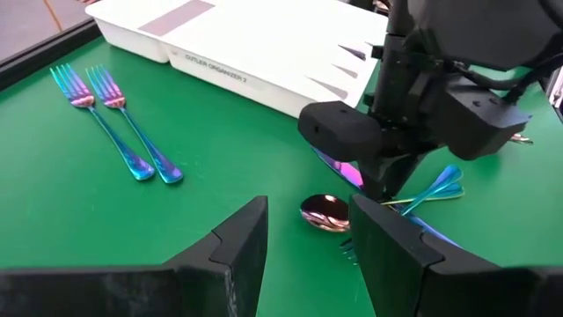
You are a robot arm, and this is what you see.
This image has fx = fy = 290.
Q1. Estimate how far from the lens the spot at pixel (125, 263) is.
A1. 9 in

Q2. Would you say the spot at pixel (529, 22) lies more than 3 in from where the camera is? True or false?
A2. True

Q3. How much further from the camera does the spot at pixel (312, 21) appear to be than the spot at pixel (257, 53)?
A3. 3 in

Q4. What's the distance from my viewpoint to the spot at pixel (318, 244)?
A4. 11 in

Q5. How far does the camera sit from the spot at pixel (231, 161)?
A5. 13 in

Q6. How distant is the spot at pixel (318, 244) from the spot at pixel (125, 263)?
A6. 7 in

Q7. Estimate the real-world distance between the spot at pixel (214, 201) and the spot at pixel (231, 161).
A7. 2 in

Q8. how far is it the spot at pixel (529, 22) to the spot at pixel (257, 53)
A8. 14 in

